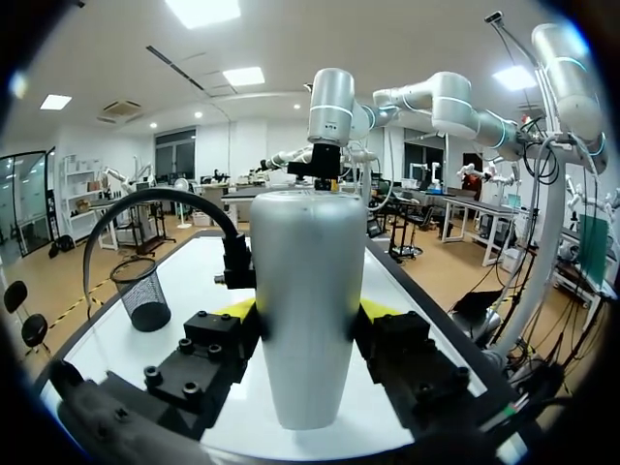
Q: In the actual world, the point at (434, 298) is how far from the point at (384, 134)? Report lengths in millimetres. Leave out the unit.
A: 4782
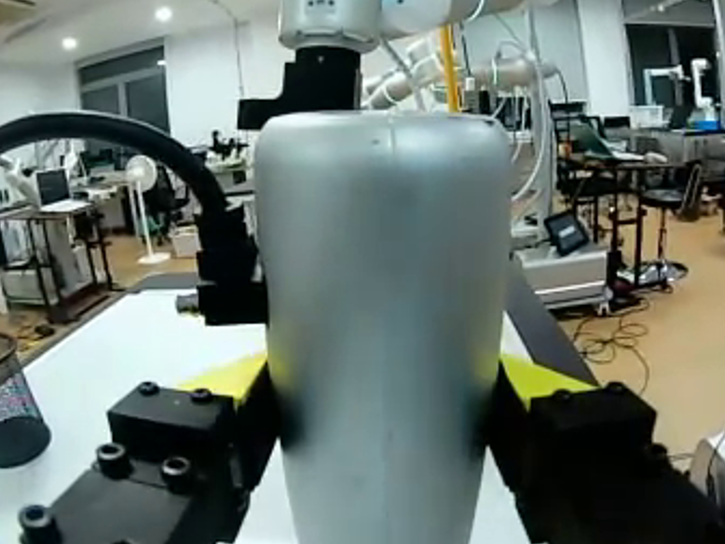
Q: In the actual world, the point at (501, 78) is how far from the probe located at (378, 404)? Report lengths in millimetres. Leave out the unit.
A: 2093
